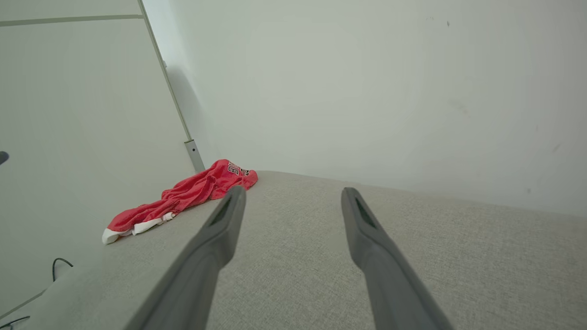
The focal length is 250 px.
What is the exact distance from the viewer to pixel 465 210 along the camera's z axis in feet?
1.03

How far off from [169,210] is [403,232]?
404 mm

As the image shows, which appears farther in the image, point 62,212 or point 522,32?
point 62,212

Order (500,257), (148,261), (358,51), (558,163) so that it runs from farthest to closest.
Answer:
(358,51)
(558,163)
(148,261)
(500,257)

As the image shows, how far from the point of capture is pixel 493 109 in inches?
17.76

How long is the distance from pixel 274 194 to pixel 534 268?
35.6cm

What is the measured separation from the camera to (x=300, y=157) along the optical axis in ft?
2.81

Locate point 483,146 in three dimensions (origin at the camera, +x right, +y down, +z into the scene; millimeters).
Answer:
(387, -37, 488)

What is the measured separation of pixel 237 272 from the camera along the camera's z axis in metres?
0.28

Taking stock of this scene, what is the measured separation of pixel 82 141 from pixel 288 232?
2.794 ft

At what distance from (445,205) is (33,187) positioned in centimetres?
107.2

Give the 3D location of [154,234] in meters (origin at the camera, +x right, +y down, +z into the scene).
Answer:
(-0.239, 0.120, 0.420)

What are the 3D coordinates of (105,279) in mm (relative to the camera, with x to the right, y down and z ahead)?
(-265, 162, 340)

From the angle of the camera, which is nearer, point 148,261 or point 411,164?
point 148,261

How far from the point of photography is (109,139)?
85.3 centimetres

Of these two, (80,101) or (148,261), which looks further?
(80,101)

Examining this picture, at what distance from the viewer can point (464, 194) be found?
1.813 feet

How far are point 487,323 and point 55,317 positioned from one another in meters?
0.46

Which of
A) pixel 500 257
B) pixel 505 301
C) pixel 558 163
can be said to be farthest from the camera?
pixel 558 163

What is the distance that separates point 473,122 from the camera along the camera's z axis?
19.00 inches

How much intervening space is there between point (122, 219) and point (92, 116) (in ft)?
1.92

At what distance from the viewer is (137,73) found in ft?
2.96

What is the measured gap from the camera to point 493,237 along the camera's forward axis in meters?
0.26
